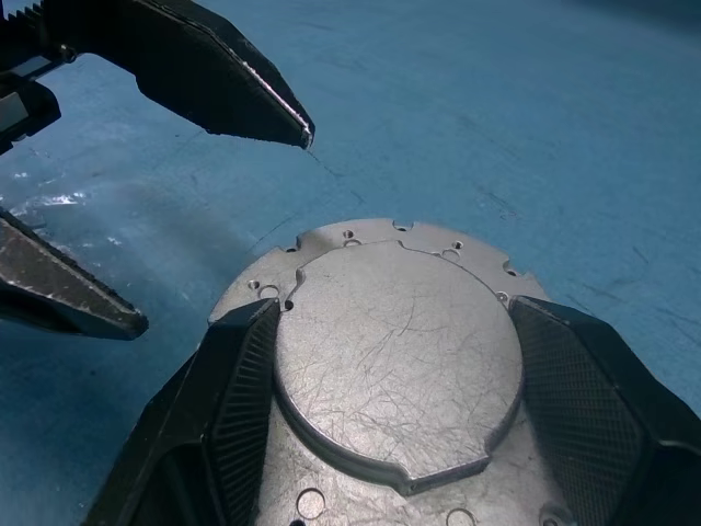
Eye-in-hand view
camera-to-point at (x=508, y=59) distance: 289 mm.
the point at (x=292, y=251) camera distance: 123 mm.
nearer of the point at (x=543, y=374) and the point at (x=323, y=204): The point at (x=543, y=374).
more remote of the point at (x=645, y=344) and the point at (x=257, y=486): The point at (x=645, y=344).
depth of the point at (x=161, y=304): 152 mm.
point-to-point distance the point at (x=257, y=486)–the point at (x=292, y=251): 63 mm.
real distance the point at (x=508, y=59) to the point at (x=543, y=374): 266 mm.
